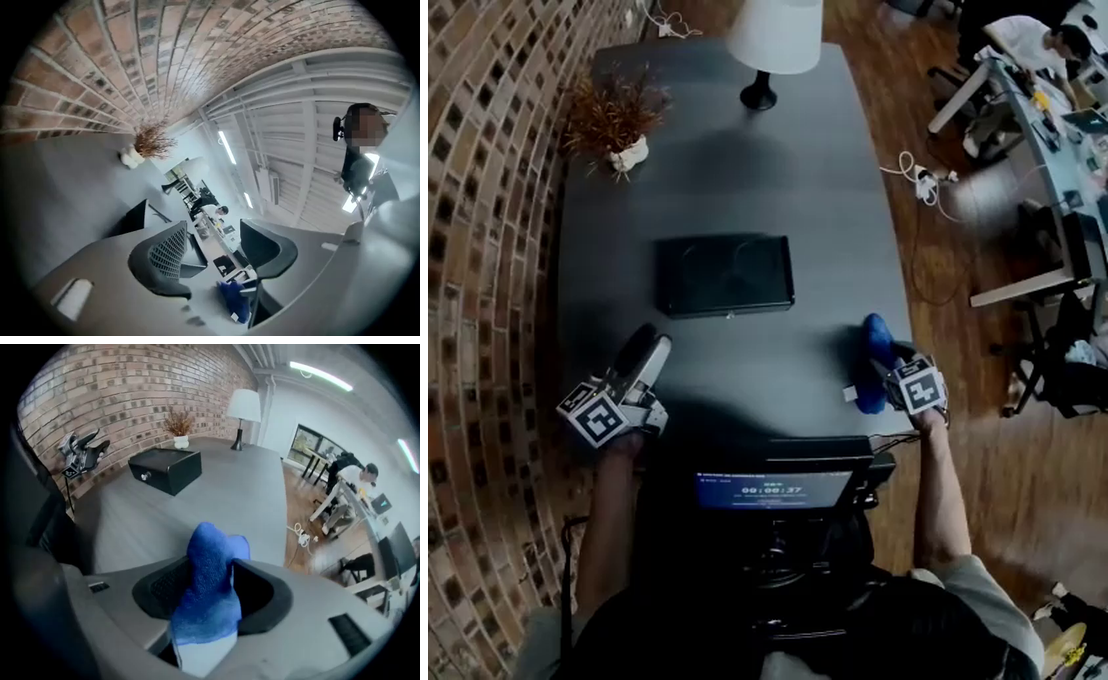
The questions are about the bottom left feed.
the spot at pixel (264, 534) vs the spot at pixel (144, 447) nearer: the spot at pixel (264, 534)
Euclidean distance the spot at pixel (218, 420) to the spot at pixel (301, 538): 193.0 cm
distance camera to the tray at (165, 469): 22.1 cm
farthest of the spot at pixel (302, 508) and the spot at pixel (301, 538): the spot at pixel (302, 508)
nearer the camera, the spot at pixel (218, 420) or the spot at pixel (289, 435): the spot at pixel (218, 420)
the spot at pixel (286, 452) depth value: 231.7 cm
